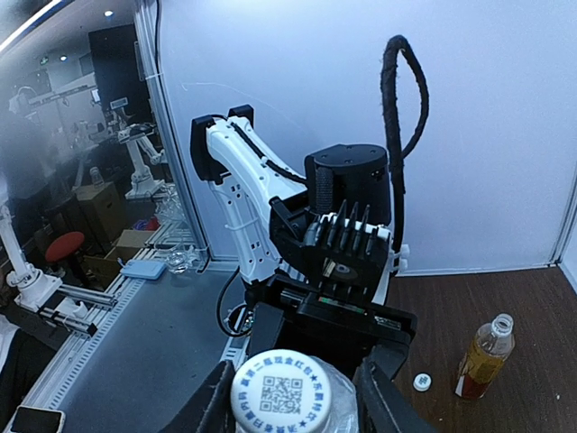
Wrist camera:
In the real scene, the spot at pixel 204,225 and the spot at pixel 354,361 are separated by 0.687 m, point to point.
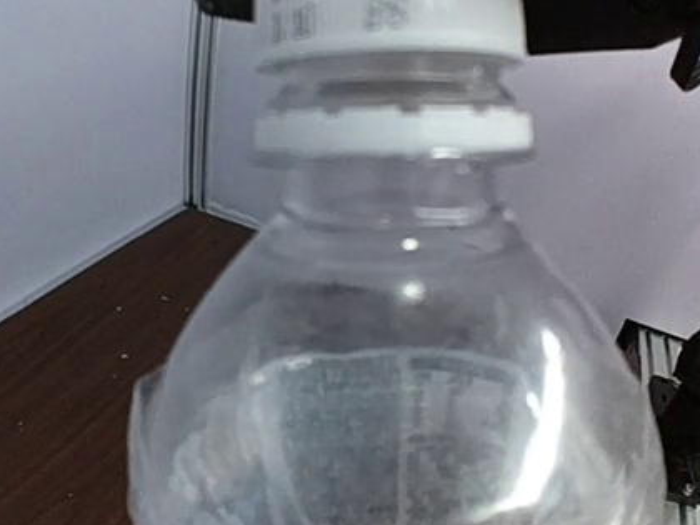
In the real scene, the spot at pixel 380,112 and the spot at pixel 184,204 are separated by 0.888 m, point to point.
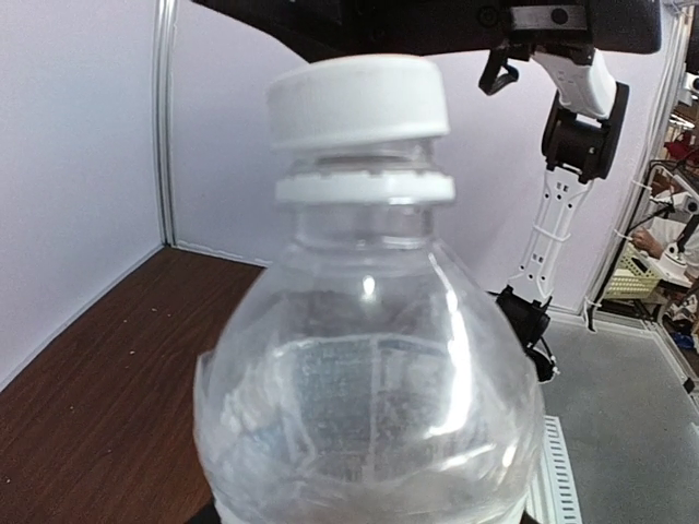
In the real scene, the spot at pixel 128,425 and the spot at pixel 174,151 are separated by 0.605 m, point to point.
